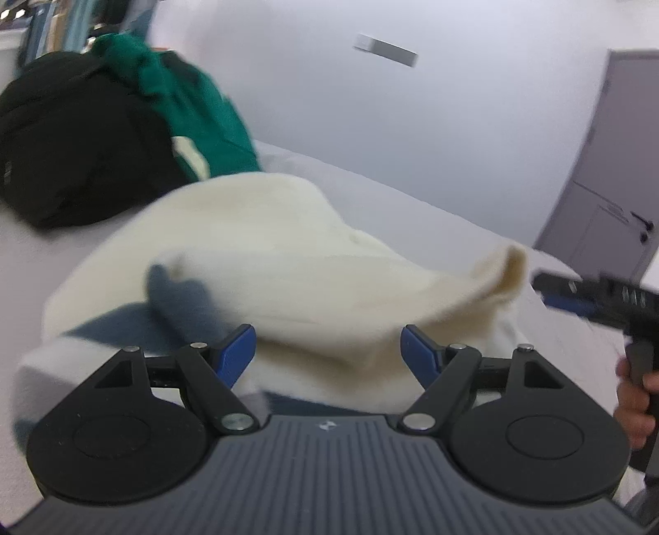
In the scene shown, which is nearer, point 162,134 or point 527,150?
point 162,134

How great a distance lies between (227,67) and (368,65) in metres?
0.79

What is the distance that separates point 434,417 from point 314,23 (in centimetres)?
178.5

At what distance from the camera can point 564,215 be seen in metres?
1.47

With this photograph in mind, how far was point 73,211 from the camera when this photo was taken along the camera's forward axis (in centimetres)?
25.8

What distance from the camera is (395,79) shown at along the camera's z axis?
4.588ft

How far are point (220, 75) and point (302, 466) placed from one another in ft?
6.17

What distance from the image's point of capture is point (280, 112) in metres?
1.54

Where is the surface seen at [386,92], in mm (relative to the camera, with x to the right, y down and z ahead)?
(303, -890, 1441)

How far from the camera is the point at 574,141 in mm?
1383

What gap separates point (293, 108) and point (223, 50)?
22.48 inches

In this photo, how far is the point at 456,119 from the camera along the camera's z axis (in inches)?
57.60

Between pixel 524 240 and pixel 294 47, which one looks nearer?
pixel 294 47

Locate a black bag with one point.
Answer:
[73,143]

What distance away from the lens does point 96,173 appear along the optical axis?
27.0 centimetres

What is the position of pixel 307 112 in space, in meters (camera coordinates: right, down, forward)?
(-0.120, -0.800, 1.533)

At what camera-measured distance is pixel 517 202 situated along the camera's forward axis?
1640 mm

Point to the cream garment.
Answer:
(262, 247)
